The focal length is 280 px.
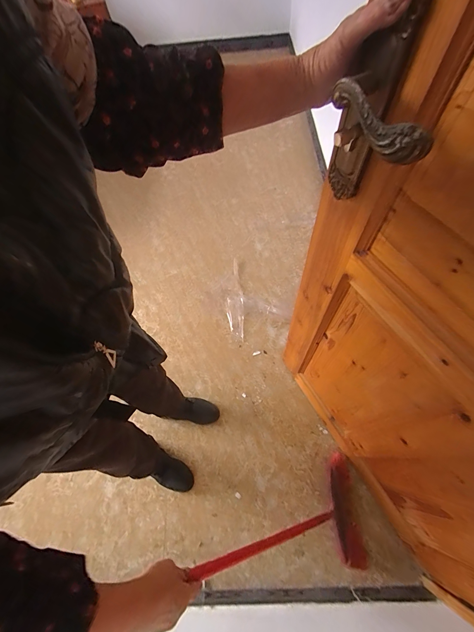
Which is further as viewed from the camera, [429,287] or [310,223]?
[310,223]

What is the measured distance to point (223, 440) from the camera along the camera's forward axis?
107.7 cm

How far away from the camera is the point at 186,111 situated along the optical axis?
300 mm

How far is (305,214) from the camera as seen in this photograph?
1.556m

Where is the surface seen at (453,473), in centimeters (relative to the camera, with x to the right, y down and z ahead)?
(39.9, 29.1, 51.4)

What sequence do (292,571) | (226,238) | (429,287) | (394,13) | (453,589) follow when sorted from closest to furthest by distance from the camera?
(394,13) < (429,287) < (453,589) < (292,571) < (226,238)

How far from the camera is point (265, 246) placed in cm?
148.6

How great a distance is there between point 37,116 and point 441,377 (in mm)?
537

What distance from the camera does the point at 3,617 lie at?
0.752 ft

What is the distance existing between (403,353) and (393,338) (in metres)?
0.032

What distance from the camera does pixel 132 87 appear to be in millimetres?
255

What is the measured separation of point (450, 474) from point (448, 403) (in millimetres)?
199

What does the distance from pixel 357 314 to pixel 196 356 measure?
822 mm

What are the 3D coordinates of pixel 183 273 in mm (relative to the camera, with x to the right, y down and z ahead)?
(-274, -219, 1437)

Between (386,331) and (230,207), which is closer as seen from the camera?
(386,331)

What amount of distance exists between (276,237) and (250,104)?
118.7 centimetres

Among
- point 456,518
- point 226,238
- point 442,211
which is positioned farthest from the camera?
point 226,238

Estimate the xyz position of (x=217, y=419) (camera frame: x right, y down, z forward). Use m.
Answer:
(-0.078, 0.411, 1.104)

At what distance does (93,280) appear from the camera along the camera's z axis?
0.223 meters

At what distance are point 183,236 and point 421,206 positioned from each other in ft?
4.448

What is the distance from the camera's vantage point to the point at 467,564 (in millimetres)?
621

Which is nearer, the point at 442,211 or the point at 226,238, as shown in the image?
the point at 442,211

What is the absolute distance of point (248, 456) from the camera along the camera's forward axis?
104.6cm
